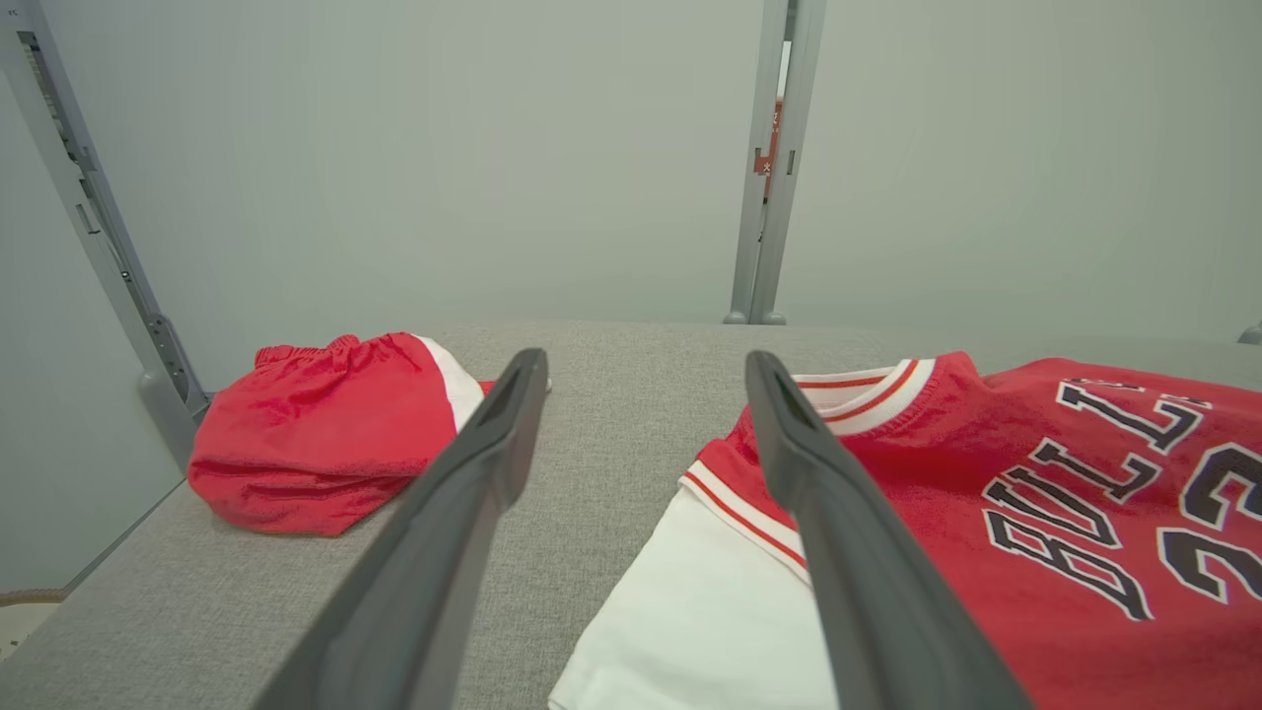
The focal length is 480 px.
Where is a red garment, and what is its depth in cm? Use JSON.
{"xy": [321, 432], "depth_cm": 27.2}
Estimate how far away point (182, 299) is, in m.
0.772
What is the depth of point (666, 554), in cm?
23.7
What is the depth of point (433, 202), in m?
0.716
